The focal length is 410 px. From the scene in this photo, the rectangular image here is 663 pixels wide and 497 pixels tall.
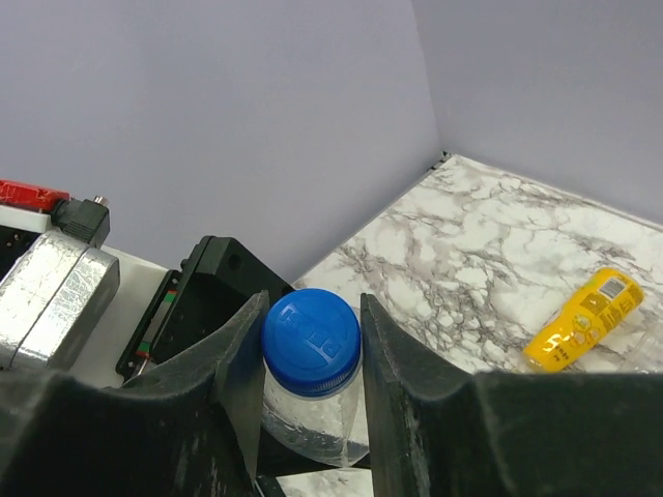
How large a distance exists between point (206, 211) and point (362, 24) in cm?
43.3

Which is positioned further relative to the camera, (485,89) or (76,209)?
(485,89)

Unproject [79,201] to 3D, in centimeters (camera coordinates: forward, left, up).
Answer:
(14.1, 9.0, 1.8)

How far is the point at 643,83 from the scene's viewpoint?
0.551m

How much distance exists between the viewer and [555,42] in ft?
1.997

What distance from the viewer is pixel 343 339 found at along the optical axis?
11.6 cm

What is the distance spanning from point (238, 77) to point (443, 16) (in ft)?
1.293

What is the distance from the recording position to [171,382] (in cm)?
7.3

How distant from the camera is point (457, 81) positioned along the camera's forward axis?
81.2 centimetres

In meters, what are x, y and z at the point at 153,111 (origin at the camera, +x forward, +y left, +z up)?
(0.586, 0.263, 0.204)

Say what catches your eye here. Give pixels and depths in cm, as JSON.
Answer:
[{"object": "blue ribbed plastic screw cap", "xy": [311, 340], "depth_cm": 11.5}]

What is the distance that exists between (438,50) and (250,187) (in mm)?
460

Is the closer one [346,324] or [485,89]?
[346,324]

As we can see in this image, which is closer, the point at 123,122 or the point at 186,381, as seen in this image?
the point at 186,381

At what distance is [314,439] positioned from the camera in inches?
6.26

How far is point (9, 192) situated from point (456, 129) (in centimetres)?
90.1

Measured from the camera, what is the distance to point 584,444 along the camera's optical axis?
1.18 inches

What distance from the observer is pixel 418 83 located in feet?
2.819
